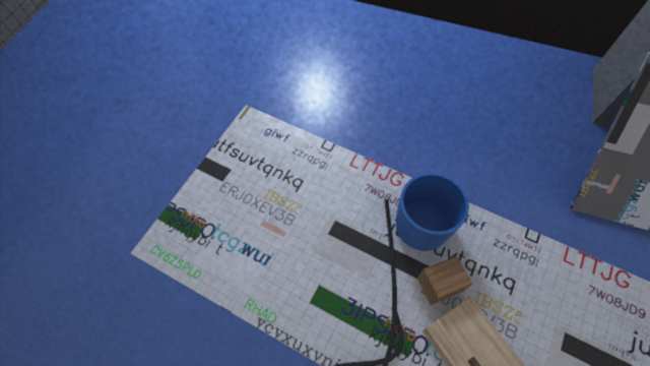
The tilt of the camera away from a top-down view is 28°.
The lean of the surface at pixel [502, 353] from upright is 90°.
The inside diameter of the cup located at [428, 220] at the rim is 56 mm.
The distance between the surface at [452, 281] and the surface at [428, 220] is 76 mm.
